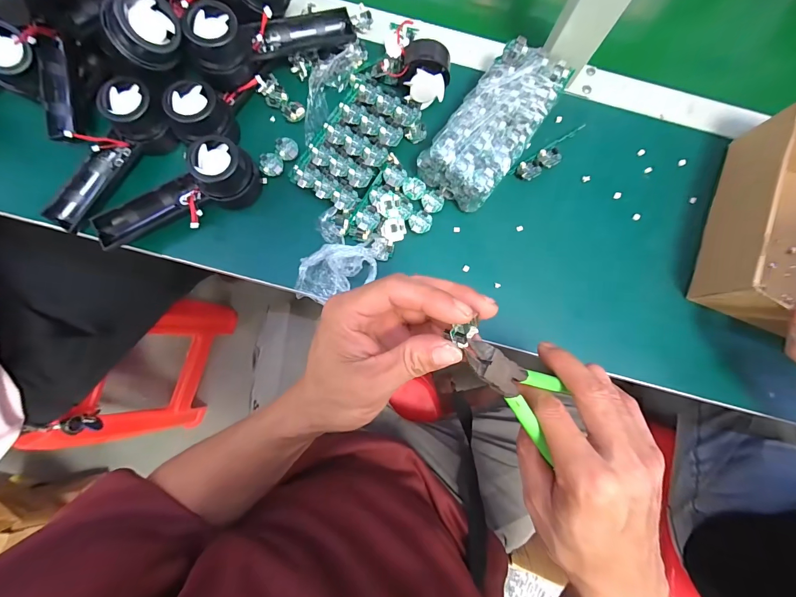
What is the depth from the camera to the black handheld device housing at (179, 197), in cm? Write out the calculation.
Edge pixels: (94, 225), (253, 160)
Real size across the view ~ 17.0 cm
Size in pixels = sqrt((253 - 94)**2 + (225 - 160)**2) = 172 px
Focal length ~ 350 px
Distance = focal length * real size / size in pixels = 350 * 17.0 / 172 = 34.6 cm
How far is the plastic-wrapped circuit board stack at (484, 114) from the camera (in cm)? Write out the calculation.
Edge pixels: (548, 56), (441, 190)
Real size across the view ~ 17.9 cm
Size in pixels = sqrt((548 - 441)**2 + (190 - 56)**2) = 171 px
Distance = focal length * real size / size in pixels = 350 * 17.9 / 171 = 36.6 cm
